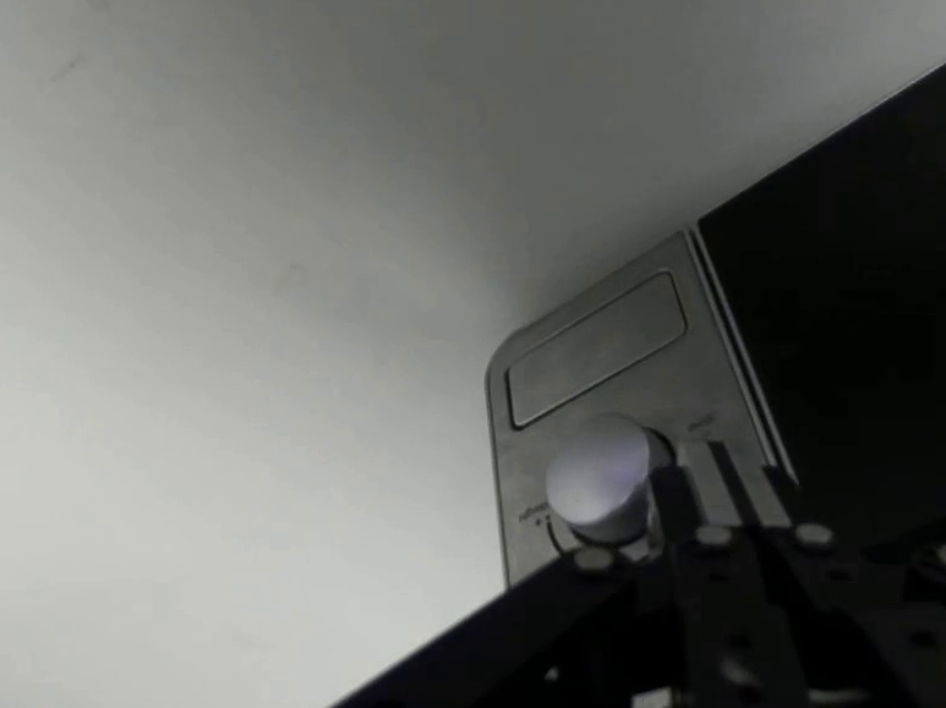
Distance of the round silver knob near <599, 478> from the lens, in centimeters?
20.3 cm.
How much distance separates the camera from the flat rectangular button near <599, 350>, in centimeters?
24.0 cm.
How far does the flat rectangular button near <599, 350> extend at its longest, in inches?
2.3 in.
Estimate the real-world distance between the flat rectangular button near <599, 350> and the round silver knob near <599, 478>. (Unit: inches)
1.9 in.
